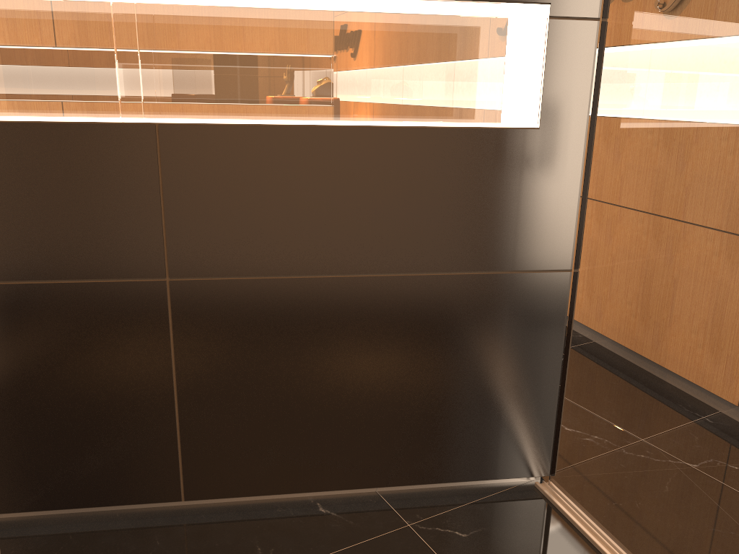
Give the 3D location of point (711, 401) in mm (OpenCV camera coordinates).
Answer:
(974, 355, 1824)

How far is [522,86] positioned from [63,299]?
5.62ft

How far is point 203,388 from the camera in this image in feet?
7.59

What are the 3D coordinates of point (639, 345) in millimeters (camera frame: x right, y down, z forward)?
(878, 224, 2079)

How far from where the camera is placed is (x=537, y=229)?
233cm

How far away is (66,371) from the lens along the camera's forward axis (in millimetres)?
2222

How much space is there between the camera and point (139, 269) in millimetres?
2162

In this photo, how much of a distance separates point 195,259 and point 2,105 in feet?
2.43

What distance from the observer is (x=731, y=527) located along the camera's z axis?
1789 mm

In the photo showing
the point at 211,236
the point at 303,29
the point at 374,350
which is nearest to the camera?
the point at 303,29

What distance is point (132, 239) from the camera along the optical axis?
2.13 m

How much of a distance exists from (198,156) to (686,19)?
1.52m

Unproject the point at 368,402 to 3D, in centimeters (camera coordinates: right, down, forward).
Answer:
(0, 48, 242)

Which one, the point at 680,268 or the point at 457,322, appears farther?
the point at 457,322

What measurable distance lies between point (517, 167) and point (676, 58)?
599 mm

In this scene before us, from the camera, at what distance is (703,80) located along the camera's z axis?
1.77m

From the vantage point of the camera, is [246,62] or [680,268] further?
[246,62]

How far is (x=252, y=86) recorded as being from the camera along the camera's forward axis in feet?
6.75

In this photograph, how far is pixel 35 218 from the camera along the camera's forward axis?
6.79ft

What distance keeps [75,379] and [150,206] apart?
0.67m

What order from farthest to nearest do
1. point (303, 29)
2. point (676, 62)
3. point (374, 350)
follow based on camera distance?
point (374, 350) → point (303, 29) → point (676, 62)

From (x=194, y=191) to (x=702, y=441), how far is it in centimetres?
174

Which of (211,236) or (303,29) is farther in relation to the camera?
(211,236)
